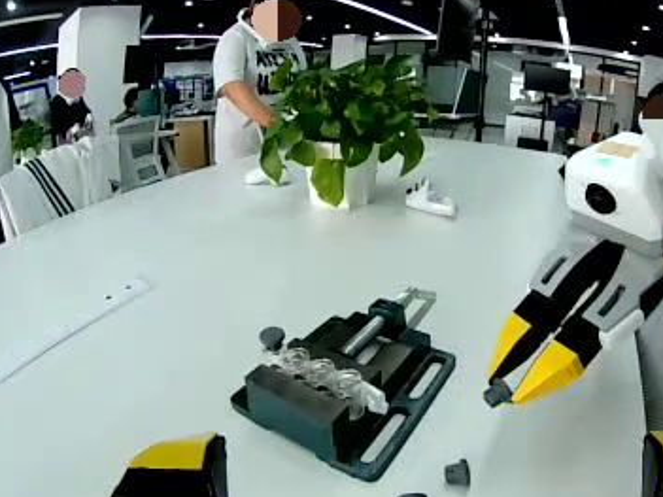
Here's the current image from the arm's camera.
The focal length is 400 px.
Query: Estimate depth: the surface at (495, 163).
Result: approximately 125.8 centimeters
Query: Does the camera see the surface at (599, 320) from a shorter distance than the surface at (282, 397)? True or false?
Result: true
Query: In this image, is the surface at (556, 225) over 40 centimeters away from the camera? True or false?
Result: true
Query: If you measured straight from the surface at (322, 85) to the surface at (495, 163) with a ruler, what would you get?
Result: approximately 80.8 centimeters
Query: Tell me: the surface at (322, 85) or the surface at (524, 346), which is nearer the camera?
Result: the surface at (524, 346)
